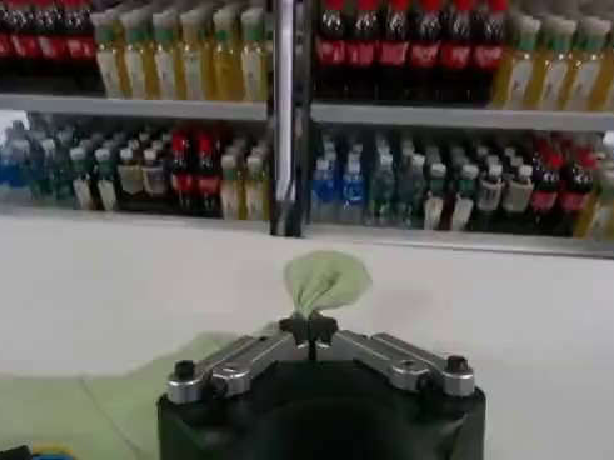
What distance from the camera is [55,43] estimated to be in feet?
3.276

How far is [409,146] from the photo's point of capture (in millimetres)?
1147

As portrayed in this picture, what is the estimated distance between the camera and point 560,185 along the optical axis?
3.514ft

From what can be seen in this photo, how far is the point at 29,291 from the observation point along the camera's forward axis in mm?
308

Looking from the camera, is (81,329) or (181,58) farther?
(181,58)

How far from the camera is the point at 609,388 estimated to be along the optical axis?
25.0cm

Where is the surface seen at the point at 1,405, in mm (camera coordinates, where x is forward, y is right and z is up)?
(225, -172, -99)

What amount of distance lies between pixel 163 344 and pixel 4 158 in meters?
1.188

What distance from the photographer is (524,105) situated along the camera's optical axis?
3.274ft

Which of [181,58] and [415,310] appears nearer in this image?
[415,310]

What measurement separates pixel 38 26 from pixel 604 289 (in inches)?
48.25

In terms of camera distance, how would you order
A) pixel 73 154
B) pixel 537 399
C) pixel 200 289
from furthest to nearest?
pixel 73 154
pixel 200 289
pixel 537 399

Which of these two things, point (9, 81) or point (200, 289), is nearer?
point (200, 289)

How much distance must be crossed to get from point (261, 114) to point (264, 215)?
28.4cm

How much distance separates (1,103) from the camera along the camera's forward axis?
3.426 ft

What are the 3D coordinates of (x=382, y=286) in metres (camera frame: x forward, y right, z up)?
(0.325, 0.059, -0.045)

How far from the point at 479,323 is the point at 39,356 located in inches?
11.63

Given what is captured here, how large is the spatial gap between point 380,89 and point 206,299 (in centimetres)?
84.8

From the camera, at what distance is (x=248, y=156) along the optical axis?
1165 mm

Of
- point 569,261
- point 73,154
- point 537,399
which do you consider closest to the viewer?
point 537,399

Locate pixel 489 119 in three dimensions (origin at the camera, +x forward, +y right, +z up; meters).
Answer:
(0.984, 0.429, 0.259)

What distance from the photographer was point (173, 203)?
1.190m

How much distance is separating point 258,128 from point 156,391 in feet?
3.568
